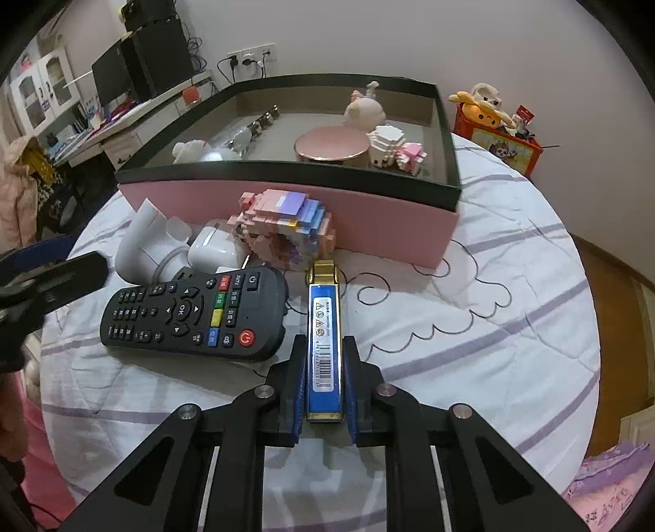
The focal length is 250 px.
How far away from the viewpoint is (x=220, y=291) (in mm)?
113

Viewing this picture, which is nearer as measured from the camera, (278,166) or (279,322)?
(279,322)

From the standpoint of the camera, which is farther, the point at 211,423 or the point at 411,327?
the point at 411,327

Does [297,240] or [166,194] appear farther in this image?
[166,194]

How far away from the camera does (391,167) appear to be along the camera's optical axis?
19.4 centimetres

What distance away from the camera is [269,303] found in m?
0.103

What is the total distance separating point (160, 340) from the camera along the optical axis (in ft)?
0.352

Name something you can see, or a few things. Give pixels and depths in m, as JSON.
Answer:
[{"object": "pink box", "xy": [389, 221], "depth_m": 0.128}, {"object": "blue bar", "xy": [324, 340], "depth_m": 0.110}, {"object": "remote", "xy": [193, 315], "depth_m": 0.110}, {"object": "worktop", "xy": [471, 368], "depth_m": 0.110}]

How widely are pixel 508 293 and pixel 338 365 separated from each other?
11.9 cm

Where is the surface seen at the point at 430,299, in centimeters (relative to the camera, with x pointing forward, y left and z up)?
(13.4, -6.2, -1.1)

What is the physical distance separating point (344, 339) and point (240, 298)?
51 millimetres

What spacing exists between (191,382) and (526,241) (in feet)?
0.821

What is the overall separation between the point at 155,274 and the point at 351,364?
0.128 m

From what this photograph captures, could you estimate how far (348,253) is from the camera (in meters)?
0.157

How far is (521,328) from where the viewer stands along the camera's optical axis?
11.6cm

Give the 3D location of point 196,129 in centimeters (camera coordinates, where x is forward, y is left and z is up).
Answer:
(24.5, 15.7, 18.8)

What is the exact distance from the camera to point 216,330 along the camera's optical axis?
101 millimetres

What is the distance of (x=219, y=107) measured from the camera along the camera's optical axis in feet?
0.871
